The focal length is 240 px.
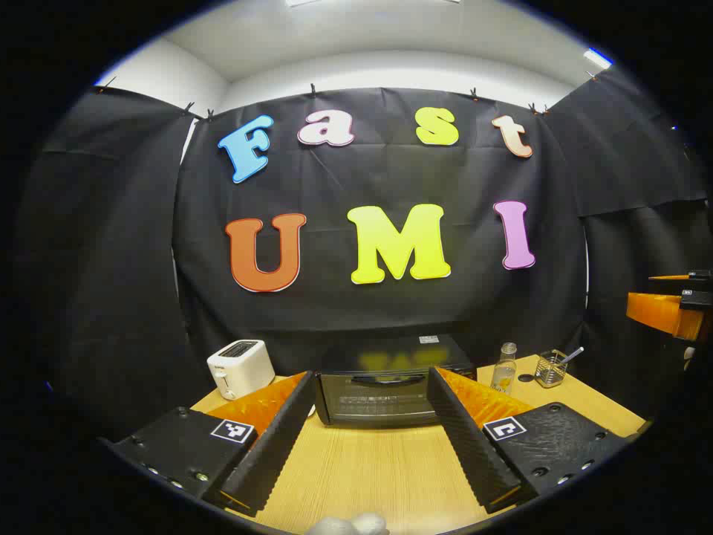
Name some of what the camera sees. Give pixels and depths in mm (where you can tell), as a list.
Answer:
- wire basket (551, 368)
- black electric oven (375, 386): 381 mm
- wooden table (375, 468)
- white toaster (242, 368): 523 mm
- small glass bottle (504, 368)

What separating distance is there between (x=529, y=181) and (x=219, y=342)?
140.9cm

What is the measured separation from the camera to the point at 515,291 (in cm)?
70.5

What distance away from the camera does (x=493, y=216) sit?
2.428 ft

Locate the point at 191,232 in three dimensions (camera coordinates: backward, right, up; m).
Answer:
(-0.717, -0.616, 0.152)

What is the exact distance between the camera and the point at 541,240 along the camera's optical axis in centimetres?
70.3

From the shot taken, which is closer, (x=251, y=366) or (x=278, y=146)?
(x=251, y=366)

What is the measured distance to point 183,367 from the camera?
65.7 centimetres

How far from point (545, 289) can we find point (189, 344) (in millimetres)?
1384

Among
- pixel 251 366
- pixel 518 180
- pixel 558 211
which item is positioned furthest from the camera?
pixel 518 180

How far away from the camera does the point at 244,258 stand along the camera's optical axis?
2.505ft

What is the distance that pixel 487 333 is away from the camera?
2.316 feet

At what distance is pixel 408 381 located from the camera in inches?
14.61

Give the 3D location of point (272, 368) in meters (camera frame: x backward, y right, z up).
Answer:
(-0.681, -0.283, -0.374)

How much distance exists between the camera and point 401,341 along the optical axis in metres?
0.54

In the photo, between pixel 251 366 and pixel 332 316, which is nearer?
pixel 251 366

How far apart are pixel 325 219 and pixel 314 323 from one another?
0.39 metres

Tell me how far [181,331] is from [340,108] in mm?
1198
